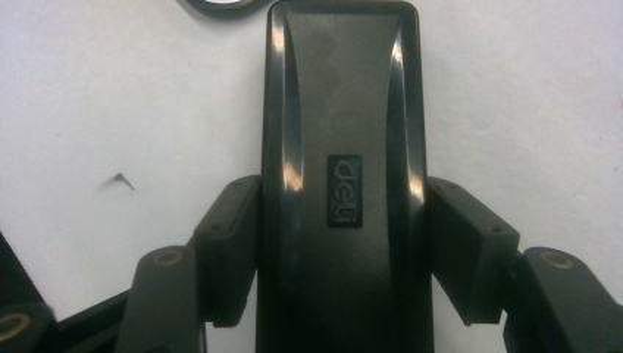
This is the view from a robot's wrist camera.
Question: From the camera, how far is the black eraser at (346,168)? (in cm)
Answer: Approx. 8.4 centimeters

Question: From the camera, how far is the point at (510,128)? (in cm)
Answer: Approx. 12.8 centimeters

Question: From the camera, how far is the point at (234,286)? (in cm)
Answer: Approx. 6.7 centimeters

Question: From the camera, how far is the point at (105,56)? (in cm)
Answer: Approx. 12.7 centimeters

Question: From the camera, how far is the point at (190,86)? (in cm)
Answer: Approx. 12.5 centimeters

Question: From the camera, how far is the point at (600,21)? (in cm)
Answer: Approx. 13.5 centimeters

